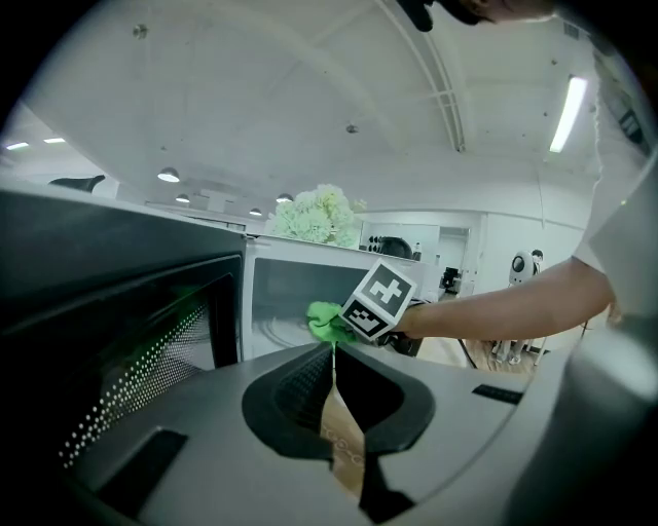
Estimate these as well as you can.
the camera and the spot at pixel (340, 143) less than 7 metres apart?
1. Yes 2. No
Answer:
1
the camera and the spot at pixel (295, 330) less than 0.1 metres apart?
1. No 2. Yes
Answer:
1
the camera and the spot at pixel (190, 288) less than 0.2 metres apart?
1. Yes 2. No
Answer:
1
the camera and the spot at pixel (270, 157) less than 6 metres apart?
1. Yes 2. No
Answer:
1
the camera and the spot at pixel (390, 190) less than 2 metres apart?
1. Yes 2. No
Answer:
2
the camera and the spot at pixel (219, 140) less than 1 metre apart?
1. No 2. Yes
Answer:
1
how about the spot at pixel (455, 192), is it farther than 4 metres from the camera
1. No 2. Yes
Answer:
1
